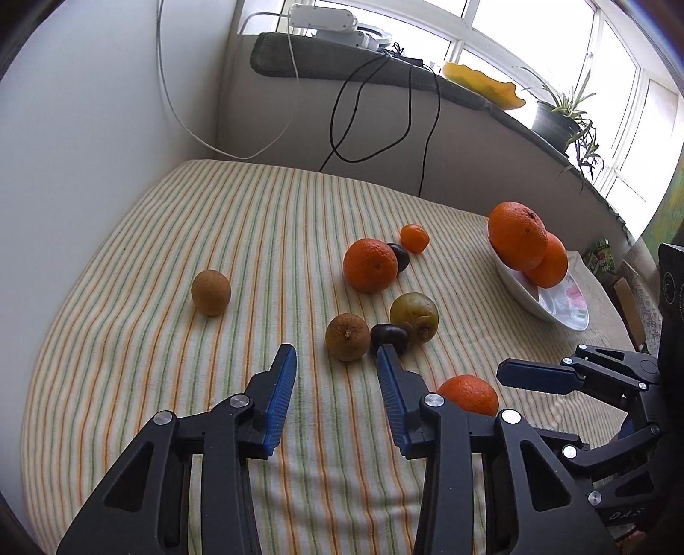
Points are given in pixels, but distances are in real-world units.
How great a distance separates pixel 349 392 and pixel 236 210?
0.605 feet

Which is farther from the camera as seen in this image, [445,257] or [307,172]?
[307,172]

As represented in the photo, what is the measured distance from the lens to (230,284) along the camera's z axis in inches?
6.05

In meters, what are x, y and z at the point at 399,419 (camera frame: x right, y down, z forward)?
(0.020, 0.044, 0.075)

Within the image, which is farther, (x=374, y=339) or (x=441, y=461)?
(x=374, y=339)

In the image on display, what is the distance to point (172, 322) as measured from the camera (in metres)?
0.134

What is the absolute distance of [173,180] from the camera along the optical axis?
0.238 metres

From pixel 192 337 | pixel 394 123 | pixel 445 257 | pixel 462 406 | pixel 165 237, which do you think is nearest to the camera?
pixel 462 406

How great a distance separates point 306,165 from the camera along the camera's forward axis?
434mm

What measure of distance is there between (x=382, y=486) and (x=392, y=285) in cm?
14.7

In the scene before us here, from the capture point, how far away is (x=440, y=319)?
0.192 m

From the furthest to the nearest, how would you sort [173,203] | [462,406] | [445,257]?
1. [445,257]
2. [173,203]
3. [462,406]

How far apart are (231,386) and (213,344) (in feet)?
0.090

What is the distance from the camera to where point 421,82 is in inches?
13.00

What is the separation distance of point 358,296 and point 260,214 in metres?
0.119

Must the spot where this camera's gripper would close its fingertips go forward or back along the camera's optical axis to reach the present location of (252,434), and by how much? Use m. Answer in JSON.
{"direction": "back", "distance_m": 0.063}

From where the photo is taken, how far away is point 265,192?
256 millimetres

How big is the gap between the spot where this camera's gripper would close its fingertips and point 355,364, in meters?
0.024

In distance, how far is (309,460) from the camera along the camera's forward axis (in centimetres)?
10.3

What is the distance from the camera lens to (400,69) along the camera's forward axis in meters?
0.316

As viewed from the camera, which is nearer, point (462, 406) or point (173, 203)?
point (462, 406)

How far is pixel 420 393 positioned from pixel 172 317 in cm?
14.1

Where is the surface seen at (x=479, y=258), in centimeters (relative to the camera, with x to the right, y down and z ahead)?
(16.5, -3.0, 27.4)

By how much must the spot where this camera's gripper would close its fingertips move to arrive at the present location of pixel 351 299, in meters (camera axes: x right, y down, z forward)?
(0.010, -0.024, 0.055)

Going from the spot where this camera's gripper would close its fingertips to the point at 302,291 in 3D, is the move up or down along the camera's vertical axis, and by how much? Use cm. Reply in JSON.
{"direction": "up", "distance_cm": 3.0}

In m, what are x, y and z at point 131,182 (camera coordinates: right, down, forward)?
(-0.199, -0.098, 0.182)

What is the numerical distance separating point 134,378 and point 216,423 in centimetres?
8.2
